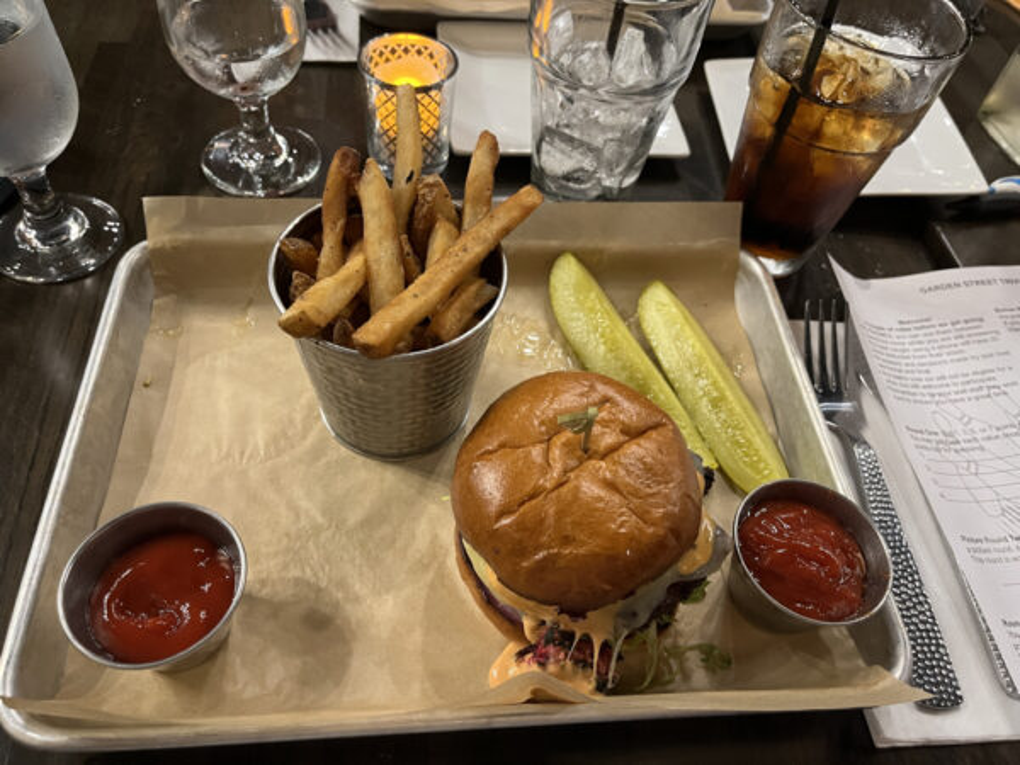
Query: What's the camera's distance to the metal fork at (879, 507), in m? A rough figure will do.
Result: about 0.46 m
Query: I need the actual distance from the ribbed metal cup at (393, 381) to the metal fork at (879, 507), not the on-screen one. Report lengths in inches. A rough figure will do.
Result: about 8 in
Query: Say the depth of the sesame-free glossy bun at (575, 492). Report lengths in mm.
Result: about 383 mm
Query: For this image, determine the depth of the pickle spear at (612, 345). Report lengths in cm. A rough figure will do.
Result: about 51 cm
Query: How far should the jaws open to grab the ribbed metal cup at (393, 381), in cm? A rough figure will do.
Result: about 9 cm
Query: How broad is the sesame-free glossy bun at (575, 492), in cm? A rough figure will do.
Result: about 9 cm
